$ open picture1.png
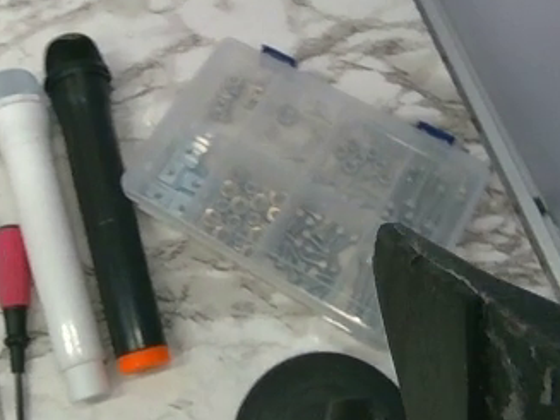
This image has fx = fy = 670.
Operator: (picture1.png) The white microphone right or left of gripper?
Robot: left
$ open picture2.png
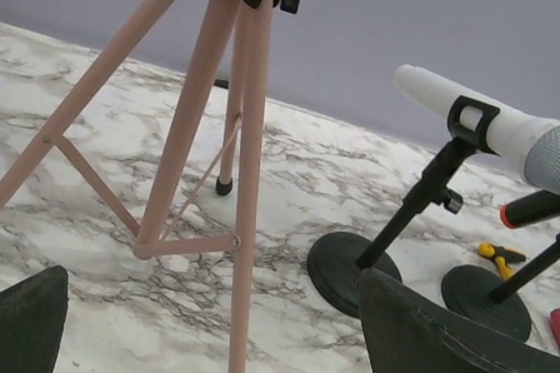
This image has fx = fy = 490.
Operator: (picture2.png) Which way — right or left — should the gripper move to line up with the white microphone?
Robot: right
